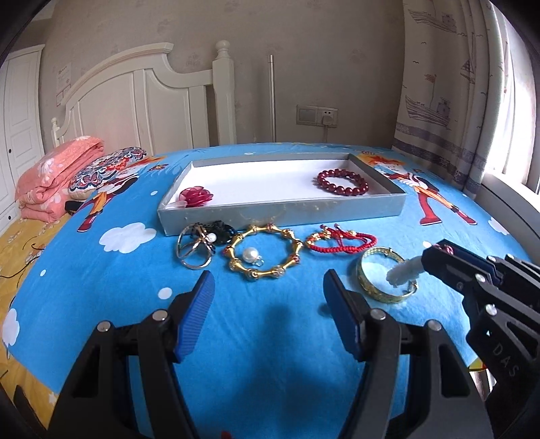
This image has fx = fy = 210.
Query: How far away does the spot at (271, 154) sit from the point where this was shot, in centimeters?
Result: approximately 34.7cm
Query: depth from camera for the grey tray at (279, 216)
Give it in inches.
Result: approximately 8.4in
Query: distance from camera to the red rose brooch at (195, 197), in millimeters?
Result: approximately 239mm
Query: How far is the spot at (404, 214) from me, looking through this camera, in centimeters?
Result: approximately 24.4cm
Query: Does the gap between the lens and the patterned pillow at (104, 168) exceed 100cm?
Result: no
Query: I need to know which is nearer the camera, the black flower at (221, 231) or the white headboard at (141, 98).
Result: the black flower
